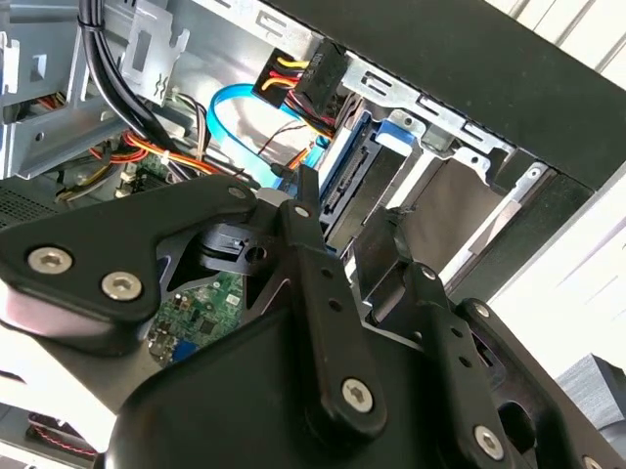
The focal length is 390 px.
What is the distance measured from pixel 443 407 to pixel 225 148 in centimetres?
13.2

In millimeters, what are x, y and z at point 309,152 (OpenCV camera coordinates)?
(-2, -55, 266)

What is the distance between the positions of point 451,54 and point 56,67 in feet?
0.893

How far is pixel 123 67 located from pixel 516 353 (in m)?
0.288

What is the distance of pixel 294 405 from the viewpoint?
0.211ft

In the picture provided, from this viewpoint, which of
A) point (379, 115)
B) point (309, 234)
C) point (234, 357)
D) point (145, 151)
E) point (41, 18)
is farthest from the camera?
point (145, 151)

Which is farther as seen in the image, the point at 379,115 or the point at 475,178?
the point at 475,178

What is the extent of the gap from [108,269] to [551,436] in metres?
0.098

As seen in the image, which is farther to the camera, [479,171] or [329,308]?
[479,171]

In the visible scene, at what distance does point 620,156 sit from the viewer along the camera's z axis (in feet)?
0.505

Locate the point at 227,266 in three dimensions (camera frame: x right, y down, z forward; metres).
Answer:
(-0.024, 0.009, 0.108)

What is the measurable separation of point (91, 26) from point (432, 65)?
0.524ft

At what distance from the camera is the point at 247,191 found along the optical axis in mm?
113

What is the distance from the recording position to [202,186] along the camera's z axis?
104mm

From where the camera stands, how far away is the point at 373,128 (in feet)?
0.589

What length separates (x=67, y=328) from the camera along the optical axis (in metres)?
0.062

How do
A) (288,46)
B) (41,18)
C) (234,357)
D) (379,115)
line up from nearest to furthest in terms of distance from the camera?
(234,357)
(288,46)
(379,115)
(41,18)

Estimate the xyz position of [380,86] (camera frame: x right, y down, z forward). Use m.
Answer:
(0.027, -0.059, 0.155)

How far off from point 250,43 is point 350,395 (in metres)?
0.307

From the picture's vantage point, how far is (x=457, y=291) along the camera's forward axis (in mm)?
194

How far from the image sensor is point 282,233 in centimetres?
10.7

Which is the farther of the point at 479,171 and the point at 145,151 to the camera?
the point at 145,151

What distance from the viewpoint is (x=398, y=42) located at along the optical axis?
5.62 inches
